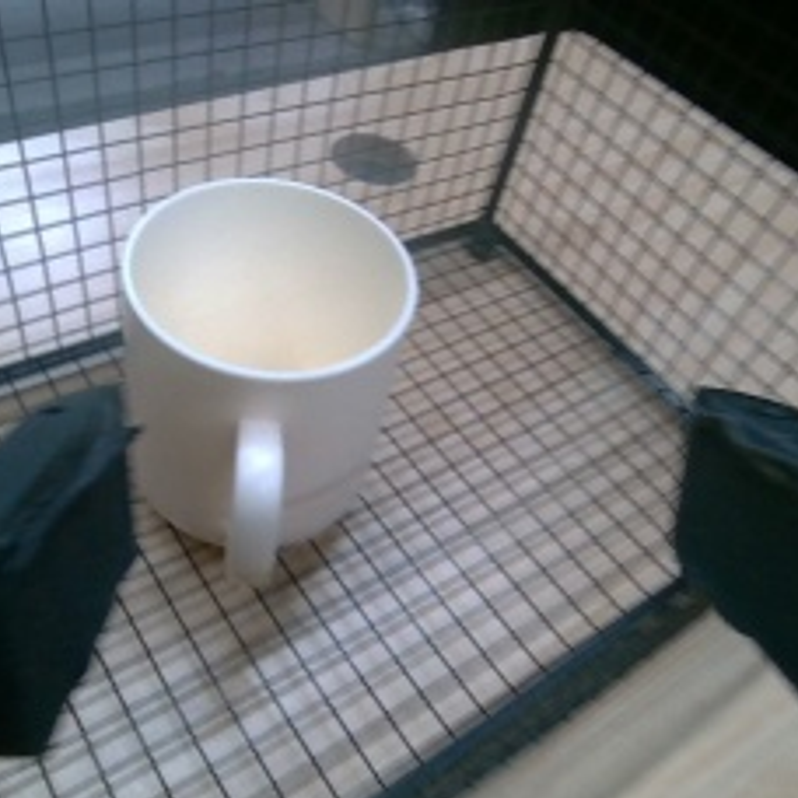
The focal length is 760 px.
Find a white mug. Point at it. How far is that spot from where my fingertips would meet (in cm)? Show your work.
Where the fingertips would meet: pixel (394, 471), depth: about 11.4 cm
White mug: pixel (271, 274), depth: about 25.7 cm
Forward = object depth - fingertip depth = 25.7 - 11.4 = 14.3 cm
Right of the fingertips: about -2.9 cm
Down from the fingertips: about -5.7 cm
Total distance = sqrt(forward^2 + right^2 + down^2) = sqrt(14.3^2 + (-2.9)^2 + (-5.7)^2) = 15.7 cm
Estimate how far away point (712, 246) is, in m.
0.417
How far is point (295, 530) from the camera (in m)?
0.256
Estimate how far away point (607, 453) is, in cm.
31.6
